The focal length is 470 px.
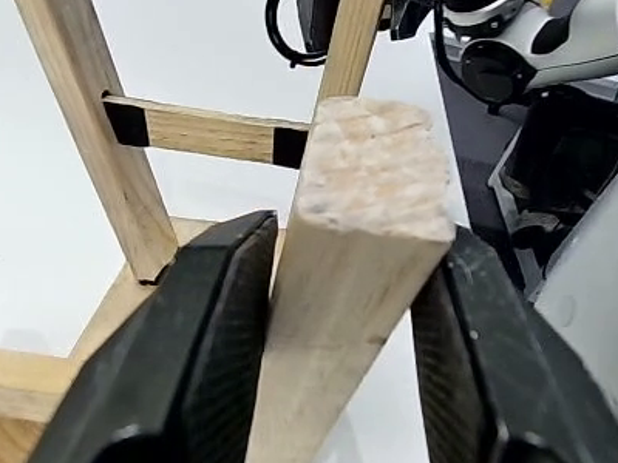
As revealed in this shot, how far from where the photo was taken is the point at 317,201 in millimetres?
72

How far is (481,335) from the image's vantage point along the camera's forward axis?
2.38 inches

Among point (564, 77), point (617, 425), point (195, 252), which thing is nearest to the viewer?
point (617, 425)

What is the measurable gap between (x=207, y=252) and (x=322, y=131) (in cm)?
2.9

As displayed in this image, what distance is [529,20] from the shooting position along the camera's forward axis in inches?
15.92

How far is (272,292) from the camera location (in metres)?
0.085

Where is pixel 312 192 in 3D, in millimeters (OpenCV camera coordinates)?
(1, -6, 73)

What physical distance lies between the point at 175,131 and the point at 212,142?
0.050 feet

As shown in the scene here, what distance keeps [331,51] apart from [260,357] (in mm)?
121

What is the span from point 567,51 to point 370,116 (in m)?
0.387

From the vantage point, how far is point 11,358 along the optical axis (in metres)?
0.143

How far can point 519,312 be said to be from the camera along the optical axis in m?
0.064

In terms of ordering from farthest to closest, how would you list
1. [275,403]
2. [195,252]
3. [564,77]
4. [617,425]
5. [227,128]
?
[564,77] > [227,128] > [275,403] > [195,252] > [617,425]

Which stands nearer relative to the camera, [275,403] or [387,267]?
[387,267]

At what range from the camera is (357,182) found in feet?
0.247

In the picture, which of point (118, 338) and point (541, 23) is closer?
point (118, 338)

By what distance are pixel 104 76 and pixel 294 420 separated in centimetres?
15.1

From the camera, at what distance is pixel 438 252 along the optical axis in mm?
71

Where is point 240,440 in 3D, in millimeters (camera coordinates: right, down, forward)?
(-11, 33, 78)

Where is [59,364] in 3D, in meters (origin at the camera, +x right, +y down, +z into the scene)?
(-0.071, 0.038, 0.146)

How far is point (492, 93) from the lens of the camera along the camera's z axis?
43.8 centimetres

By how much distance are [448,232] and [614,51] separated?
393 millimetres
